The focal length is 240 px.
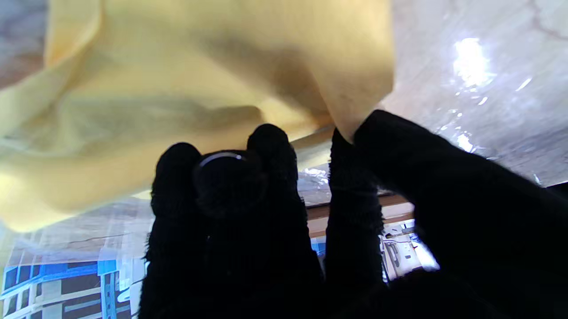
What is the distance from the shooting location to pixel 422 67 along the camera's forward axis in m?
0.092

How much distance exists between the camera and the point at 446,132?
0.154 m

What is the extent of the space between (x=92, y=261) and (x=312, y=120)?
0.419 metres

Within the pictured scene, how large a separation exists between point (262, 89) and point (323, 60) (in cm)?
2.4

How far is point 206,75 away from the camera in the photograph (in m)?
0.076

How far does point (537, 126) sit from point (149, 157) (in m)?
0.257

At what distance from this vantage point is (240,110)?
3.68 inches

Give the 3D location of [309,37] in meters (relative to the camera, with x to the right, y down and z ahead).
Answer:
(0.007, -0.034, 0.067)

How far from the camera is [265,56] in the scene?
0.238 feet

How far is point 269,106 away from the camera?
0.094 m

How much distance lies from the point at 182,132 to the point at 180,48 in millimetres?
40

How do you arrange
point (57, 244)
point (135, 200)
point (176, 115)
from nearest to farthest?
point (176, 115) → point (135, 200) → point (57, 244)

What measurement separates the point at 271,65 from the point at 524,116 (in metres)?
0.178

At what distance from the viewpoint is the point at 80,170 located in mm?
104

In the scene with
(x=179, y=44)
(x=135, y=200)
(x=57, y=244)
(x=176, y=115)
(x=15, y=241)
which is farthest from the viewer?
(x=57, y=244)

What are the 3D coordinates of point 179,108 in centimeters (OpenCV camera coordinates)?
(-3.8, -1.8, 8.7)

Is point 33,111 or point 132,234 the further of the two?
point 132,234

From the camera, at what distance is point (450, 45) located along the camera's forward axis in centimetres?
8.5

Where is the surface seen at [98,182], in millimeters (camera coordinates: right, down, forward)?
(-86, 11, 112)

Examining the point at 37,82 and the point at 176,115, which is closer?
the point at 37,82

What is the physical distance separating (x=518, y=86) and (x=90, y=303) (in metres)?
0.497

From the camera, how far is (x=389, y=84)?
0.082 m
